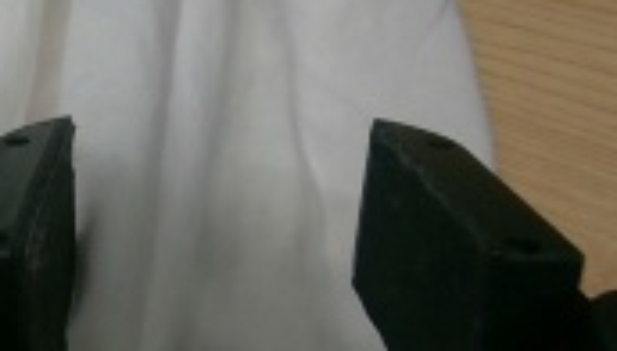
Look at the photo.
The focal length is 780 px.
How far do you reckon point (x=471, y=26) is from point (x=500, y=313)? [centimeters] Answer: 12.3
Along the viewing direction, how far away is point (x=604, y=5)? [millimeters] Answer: 201
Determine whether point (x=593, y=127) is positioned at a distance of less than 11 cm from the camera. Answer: no
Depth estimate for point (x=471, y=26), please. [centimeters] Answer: 18.8
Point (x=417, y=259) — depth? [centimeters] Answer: 8.5
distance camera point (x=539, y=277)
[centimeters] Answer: 7.5
